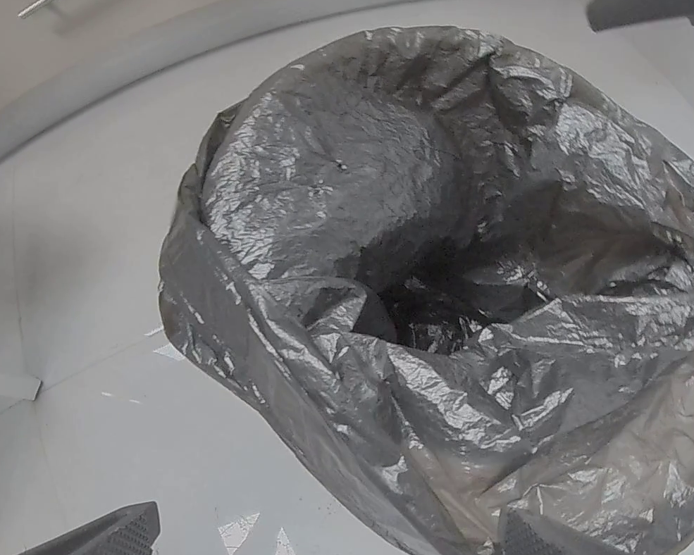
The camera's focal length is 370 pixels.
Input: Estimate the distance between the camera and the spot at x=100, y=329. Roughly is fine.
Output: I'd estimate 37 centimetres.
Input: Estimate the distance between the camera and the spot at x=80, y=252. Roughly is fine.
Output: I'd estimate 41 centimetres.
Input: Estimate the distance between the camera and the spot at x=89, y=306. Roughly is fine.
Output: I'd estimate 38 centimetres.
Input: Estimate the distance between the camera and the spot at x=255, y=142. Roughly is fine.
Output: I'd estimate 14 centimetres.
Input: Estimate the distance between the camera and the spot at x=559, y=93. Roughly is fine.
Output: I'd estimate 17 centimetres.
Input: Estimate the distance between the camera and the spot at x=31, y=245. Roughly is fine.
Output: I'd estimate 42 centimetres.
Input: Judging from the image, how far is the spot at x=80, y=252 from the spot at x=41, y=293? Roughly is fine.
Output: Straight line: 8 centimetres.
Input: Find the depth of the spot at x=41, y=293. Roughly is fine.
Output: About 39 centimetres from the camera.
